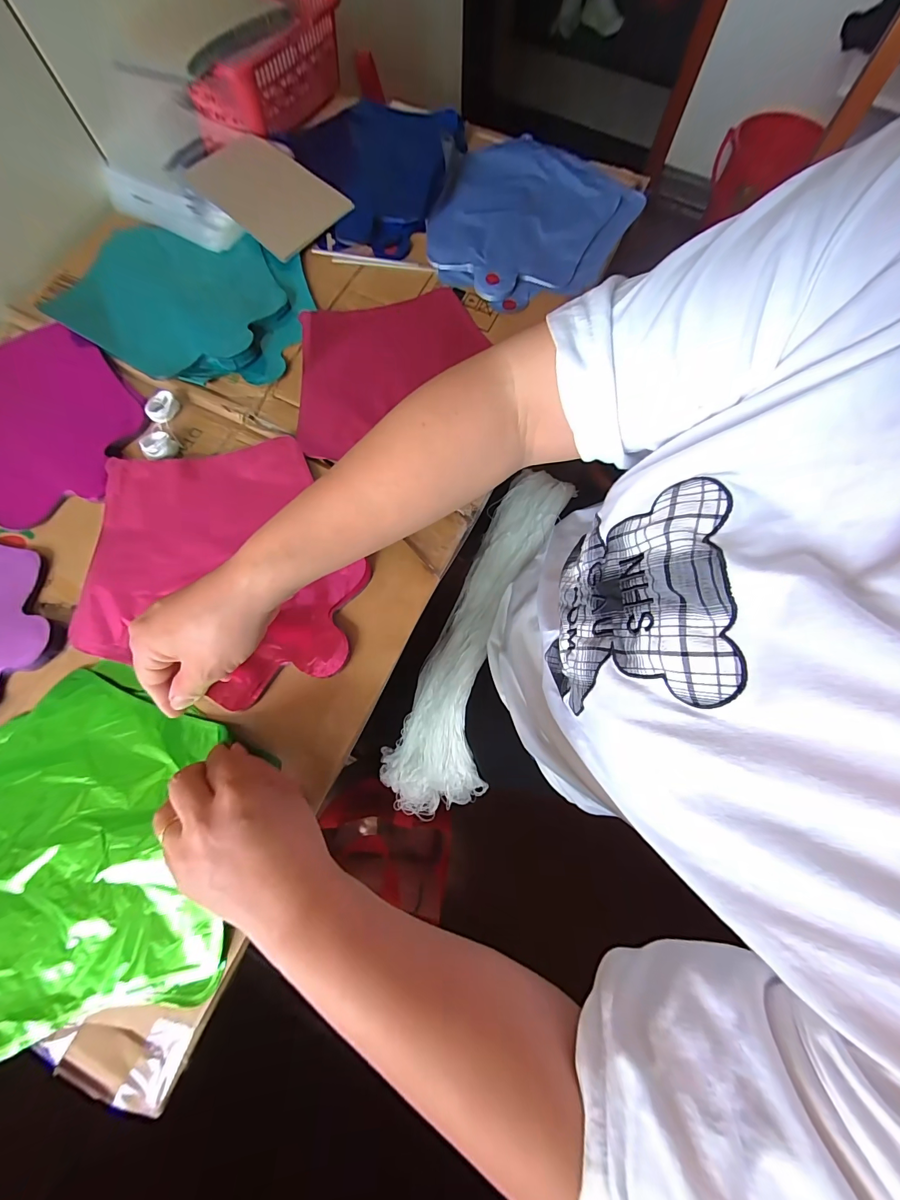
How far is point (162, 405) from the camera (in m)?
0.386
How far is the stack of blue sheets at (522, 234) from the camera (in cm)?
47.2
